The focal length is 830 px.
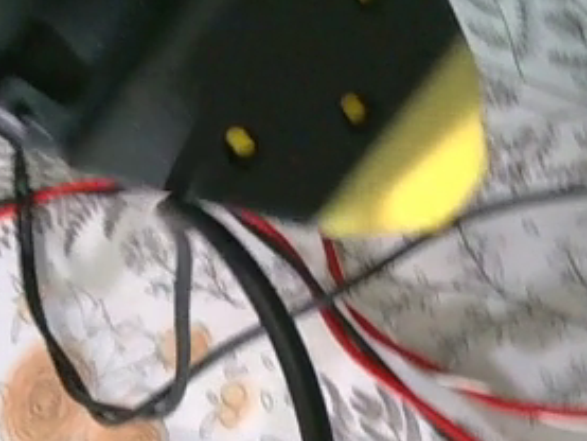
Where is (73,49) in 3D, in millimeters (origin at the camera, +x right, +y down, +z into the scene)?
(-31, -24, 116)

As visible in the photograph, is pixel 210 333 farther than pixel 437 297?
Yes

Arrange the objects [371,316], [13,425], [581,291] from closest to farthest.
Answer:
[581,291] → [371,316] → [13,425]

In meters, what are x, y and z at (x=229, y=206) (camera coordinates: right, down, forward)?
(-0.009, -0.002, 0.119)

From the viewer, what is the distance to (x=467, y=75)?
0.400 feet

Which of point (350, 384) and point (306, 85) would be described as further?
point (350, 384)

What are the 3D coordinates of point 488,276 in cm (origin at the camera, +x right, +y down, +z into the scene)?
(5.7, 1.7, 24.2)

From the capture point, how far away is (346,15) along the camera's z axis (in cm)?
11.3

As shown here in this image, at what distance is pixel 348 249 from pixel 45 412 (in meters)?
0.12

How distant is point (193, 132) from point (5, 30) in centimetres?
2.8

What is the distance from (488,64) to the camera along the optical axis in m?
0.27

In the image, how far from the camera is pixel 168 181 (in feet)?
0.38

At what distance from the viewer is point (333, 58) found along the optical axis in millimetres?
114

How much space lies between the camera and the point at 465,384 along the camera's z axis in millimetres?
228

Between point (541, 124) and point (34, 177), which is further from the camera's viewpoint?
point (34, 177)

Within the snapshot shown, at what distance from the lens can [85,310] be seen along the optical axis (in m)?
0.30

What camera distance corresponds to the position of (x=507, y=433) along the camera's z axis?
0.730 feet

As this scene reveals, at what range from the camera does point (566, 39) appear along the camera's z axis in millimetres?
261

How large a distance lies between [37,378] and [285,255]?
0.347 ft

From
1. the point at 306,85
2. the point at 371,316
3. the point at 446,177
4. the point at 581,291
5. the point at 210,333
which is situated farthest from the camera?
the point at 210,333

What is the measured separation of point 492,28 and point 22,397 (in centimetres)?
20.9

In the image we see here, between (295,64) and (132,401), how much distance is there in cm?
19.2

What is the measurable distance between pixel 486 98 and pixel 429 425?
0.10m
